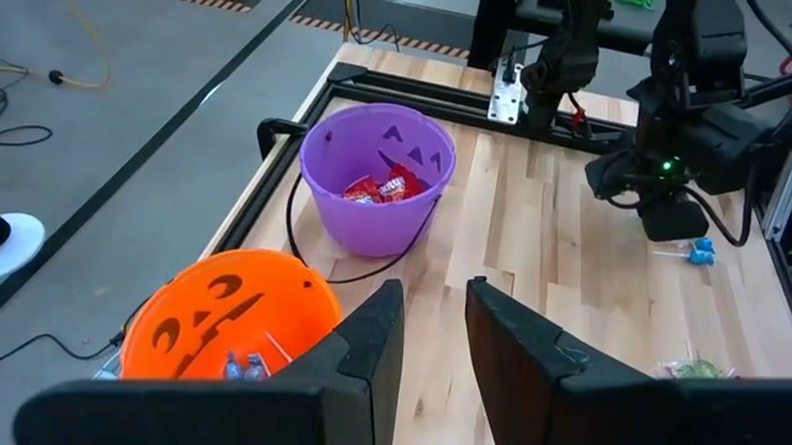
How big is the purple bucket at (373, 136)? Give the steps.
Actual size ≈ 19.5 cm
Edge pixels: (339, 244), (400, 106)
Apparent size = √((400 − 339)² + (244 − 106)²) = 151 px
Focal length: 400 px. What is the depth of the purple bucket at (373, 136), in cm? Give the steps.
Depth = focal length × actual size ÷ apparent size = 400 × 19.5 ÷ 151 = 51.7 cm
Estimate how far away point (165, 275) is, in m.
1.421
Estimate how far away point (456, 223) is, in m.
0.578
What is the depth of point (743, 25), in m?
0.381
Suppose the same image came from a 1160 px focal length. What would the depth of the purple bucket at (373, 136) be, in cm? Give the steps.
Depth = focal length × actual size ÷ apparent size = 1160 × 19.5 ÷ 151 = 149.8 cm
